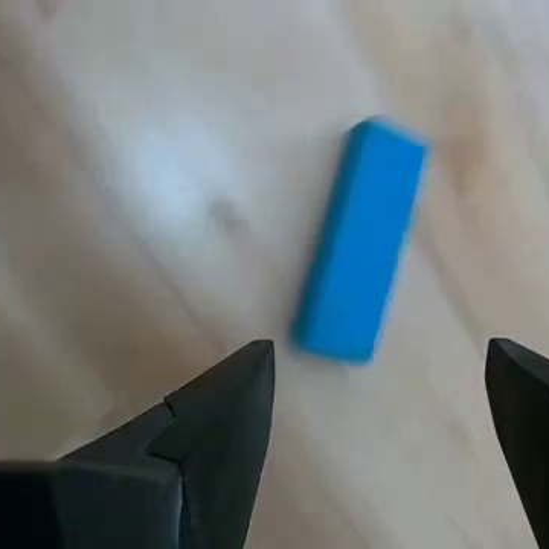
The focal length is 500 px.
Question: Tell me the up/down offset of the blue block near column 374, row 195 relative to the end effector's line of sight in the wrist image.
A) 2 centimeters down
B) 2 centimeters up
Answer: B)

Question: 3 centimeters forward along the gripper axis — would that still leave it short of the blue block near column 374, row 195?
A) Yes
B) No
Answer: A)

